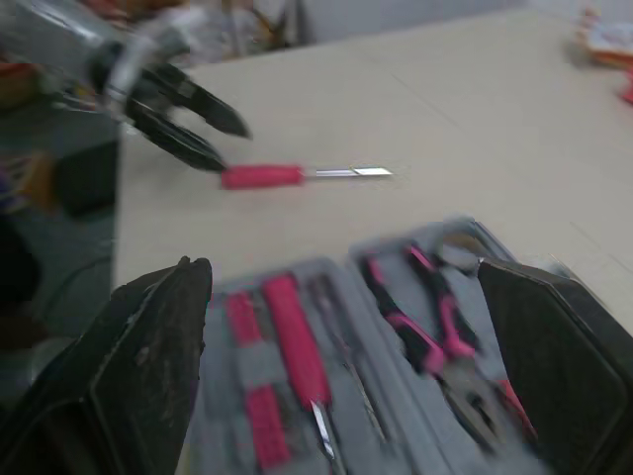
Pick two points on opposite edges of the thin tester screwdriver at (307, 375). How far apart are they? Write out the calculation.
Actual size ≈ 2.2 cm
Endpoints: (289, 381), (324, 371)
Apparent size = √((324 - 289)² + (381 - 371)²) = 36 px
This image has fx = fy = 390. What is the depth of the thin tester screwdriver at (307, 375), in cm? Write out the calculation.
Depth = focal length · actual size / apparent size = 390 · 2.2 / 36 = 23.8 cm
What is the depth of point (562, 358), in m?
0.067
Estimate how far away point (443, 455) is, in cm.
20.4
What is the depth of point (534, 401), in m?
0.075
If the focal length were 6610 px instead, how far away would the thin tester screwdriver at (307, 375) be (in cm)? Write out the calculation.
Depth = focal length · actual size / apparent size = 6610 · 2.2 / 36 = 403.9 cm
